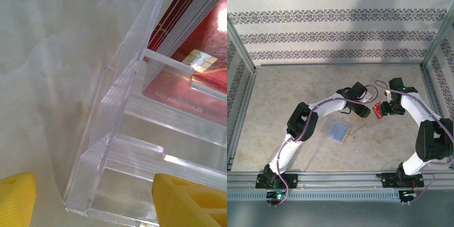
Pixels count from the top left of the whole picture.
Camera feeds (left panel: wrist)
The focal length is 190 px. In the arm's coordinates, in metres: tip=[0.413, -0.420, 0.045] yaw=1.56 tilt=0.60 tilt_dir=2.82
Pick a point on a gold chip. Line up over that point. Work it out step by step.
Gold chip: pixel (200, 60)
Going straight down, the gripper lands at: (85, 173)
Gap right in the picture: about 0.035 m
Gap up in the picture: about 0.053 m
Picture right, in the arm's axes = (cos(yaw), sin(yaw)) = (cos(1.56), sin(1.56)) = (0.011, 1.000)
Picture up, in the arm's axes = (-sin(yaw), cos(yaw)) = (-1.000, 0.011)
Move = gap right * picture right + gap up * picture up = 0.035 * (0.011, 1.000) + 0.053 * (-1.000, 0.011) = (-0.053, 0.036) m
Target = tip + move = (0.413, -0.420) + (-0.053, 0.036) = (0.360, -0.384) m
Length of the move = sqrt((-0.053)^2 + 0.036^2) = 0.064 m
Already lined up (within 0.02 m)? 0.064 >= 0.02, so no
